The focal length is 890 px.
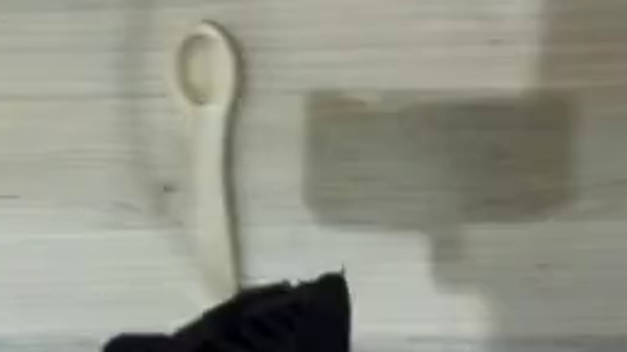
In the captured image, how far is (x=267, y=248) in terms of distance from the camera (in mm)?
343

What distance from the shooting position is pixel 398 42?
31.2cm

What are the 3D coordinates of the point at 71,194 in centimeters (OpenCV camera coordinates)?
(-9.4, 0.8, 35.3)

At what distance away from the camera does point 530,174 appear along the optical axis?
0.315 m

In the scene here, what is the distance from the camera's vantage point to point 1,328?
376mm

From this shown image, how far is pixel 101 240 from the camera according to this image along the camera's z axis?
1.167 feet

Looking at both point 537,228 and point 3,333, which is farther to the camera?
point 3,333

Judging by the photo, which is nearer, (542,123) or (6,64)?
(542,123)

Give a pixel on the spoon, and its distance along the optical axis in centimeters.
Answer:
(208, 150), 33.7 centimeters

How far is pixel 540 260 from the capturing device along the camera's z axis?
1.056 feet

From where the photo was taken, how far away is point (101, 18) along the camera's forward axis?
0.332 m

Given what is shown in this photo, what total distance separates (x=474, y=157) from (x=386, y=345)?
3.25 inches

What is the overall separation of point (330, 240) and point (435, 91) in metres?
0.069

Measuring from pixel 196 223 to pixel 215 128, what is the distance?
39 mm

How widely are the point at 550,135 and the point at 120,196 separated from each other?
164 mm

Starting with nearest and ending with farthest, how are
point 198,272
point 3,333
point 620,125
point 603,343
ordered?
point 620,125, point 603,343, point 198,272, point 3,333

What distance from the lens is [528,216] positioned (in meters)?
0.319

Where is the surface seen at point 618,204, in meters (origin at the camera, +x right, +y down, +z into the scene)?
(0.109, 0.010, 0.311)
